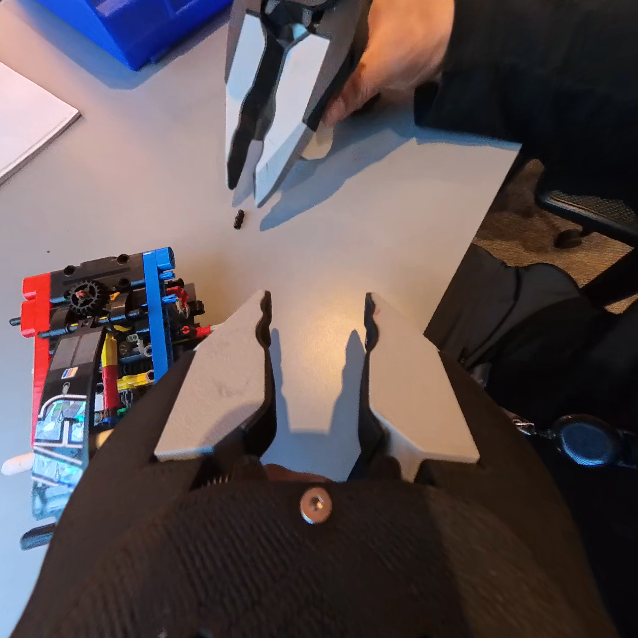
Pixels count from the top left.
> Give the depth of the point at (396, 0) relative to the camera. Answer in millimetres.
171 mm.
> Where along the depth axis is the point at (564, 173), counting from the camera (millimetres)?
255 mm.
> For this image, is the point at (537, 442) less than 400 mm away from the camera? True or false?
True.
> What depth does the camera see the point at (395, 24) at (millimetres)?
173 mm.
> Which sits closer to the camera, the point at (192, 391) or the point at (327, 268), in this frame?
The point at (192, 391).
